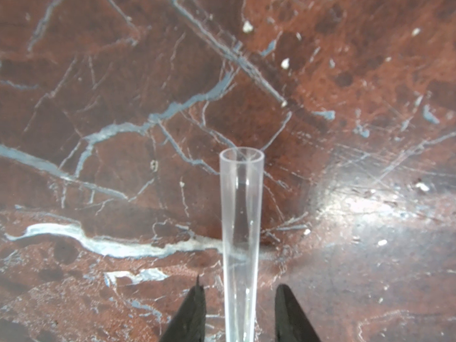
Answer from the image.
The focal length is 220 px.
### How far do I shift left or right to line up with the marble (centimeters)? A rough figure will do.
Left by 5 centimetres.

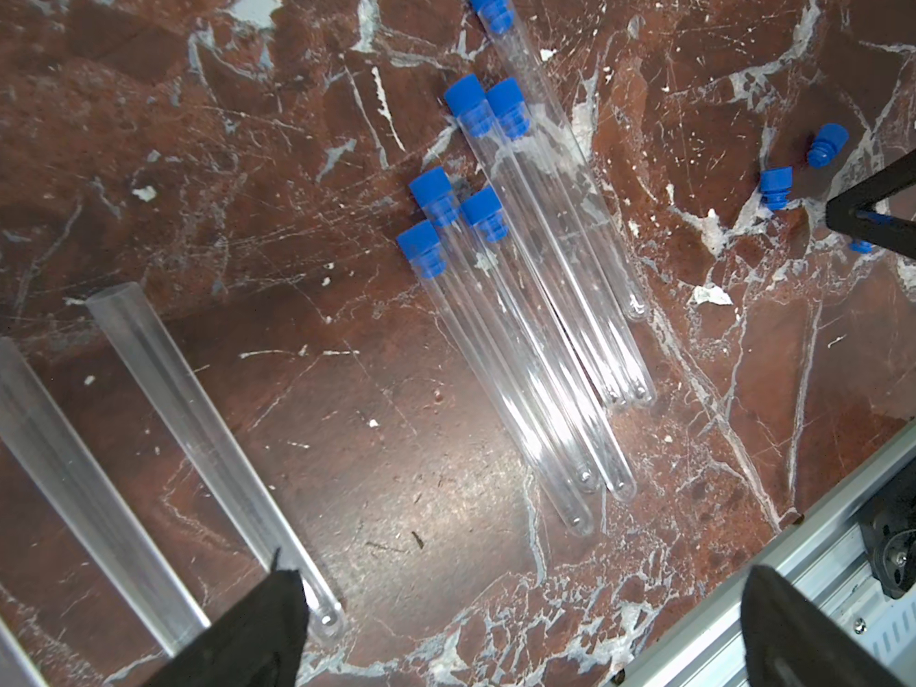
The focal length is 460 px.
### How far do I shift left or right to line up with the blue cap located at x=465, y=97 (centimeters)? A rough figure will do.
Left by 2 centimetres.

